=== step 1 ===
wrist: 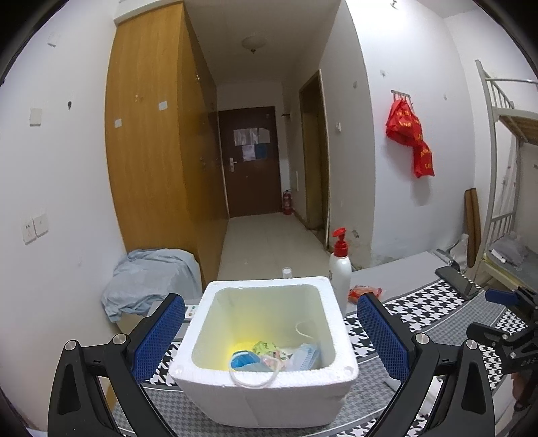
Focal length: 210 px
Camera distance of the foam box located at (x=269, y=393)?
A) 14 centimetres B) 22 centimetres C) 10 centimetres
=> A) 14 centimetres
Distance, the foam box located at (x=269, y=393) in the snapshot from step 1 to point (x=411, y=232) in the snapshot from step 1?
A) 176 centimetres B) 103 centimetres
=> A) 176 centimetres
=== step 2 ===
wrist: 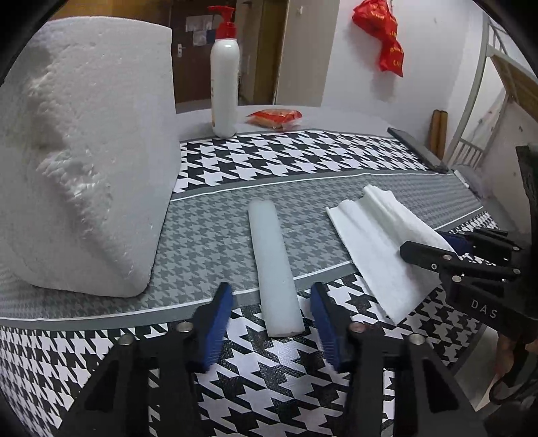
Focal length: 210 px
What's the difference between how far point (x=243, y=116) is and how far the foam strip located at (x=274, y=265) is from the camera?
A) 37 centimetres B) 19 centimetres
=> B) 19 centimetres
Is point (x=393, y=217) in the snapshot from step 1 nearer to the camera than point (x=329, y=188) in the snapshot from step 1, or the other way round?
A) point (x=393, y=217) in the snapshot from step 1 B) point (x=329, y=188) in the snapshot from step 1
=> A) point (x=393, y=217) in the snapshot from step 1
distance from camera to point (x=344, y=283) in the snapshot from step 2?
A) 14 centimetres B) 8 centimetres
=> A) 14 centimetres
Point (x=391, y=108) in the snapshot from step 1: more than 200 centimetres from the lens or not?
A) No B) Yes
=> A) No
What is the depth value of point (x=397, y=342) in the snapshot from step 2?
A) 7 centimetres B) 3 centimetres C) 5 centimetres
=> A) 7 centimetres
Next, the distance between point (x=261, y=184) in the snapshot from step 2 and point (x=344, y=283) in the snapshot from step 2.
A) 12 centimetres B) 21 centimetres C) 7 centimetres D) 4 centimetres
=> A) 12 centimetres
